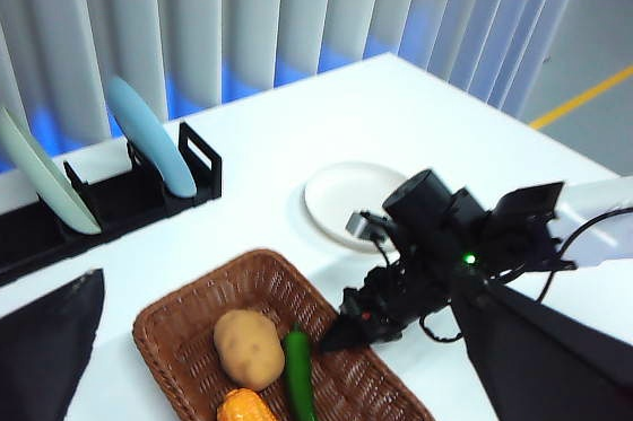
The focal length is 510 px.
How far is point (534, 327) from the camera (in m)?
0.097
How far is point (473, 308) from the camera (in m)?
0.119
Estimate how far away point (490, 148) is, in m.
1.031
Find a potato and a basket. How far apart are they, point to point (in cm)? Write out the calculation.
Potato: at (246, 343), depth: about 54.6 cm
Basket: at (367, 411), depth: about 53.5 cm
Difference across the image: about 14.2 cm
Depth difference = 54.6 - 53.5 = 1.1 cm
Total distance = sqrt(difference across the image^2 + depth difference^2) = sqrt(14.2^2 + 1.1^2) = 14.2 cm
